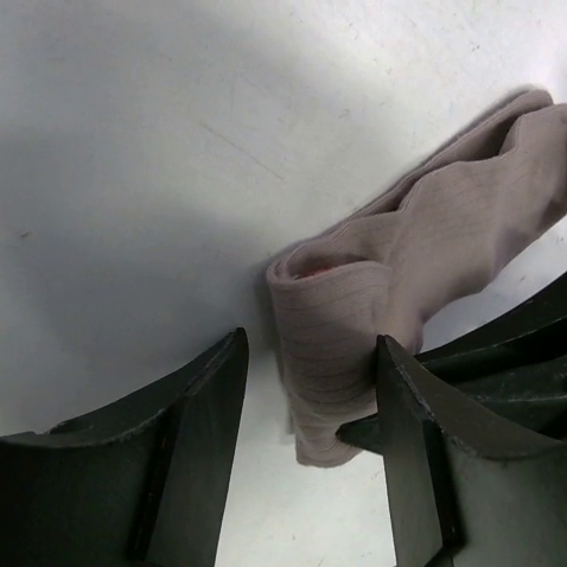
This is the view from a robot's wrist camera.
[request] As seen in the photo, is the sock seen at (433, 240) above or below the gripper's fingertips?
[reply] The sock seen at (433, 240) appears above the gripper's fingertips in the photo.
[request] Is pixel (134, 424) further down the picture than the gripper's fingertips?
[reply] Yes.
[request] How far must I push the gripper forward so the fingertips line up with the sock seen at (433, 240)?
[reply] Still 4.8 centimetres.
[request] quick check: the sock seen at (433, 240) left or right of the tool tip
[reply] From what I can see, right.
